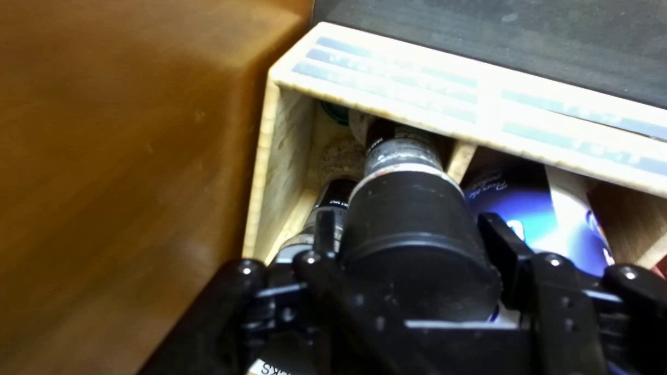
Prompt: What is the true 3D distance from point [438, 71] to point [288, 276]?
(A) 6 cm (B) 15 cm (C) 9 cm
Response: B

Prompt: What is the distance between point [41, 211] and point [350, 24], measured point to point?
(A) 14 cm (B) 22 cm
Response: B

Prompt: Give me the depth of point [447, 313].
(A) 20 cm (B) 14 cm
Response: B

